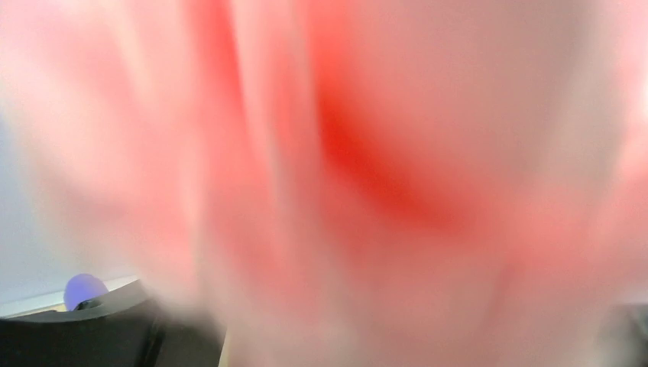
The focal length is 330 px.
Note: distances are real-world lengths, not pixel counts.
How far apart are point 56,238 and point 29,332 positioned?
0.501m

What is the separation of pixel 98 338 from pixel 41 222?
47.7 centimetres

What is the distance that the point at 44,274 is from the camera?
44.9 cm

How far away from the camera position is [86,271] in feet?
1.551

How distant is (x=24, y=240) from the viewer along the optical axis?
1.350 feet

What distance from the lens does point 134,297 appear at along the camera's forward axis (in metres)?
0.078

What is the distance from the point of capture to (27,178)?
14.63 inches

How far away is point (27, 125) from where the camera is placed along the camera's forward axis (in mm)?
335

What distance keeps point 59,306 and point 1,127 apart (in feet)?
0.844

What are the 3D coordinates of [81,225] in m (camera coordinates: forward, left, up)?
(0.431, 0.329, -0.053)

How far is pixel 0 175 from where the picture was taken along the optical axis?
14.11 inches

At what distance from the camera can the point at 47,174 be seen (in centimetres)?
37.8

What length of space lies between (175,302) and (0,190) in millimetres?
435

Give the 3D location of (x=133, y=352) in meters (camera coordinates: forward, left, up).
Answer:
(0.066, 0.040, -0.033)

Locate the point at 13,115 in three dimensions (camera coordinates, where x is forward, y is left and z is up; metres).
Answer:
(0.332, 0.322, 0.073)

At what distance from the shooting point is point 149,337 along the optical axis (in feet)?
0.235
